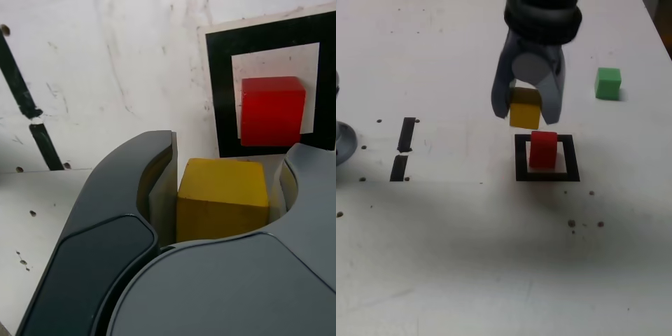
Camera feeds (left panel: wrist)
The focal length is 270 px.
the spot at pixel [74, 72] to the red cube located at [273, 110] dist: 169 millimetres
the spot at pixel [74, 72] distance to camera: 239 millimetres
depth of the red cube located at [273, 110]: 181 millimetres
